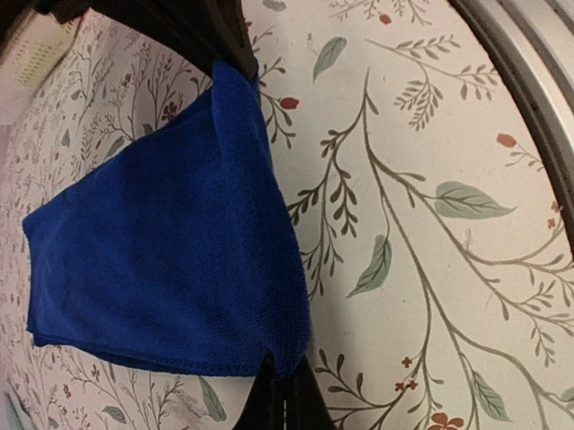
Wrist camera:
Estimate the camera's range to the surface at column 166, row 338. about 14.9 cm
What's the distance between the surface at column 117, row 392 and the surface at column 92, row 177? about 16.6 cm
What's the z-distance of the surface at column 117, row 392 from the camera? about 17.4 cm
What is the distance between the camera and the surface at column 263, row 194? about 10.3 cm
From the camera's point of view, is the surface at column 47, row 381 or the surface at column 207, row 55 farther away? the surface at column 47, row 381
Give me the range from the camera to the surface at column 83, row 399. about 19.4 cm
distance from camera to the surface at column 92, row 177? about 20.8 cm
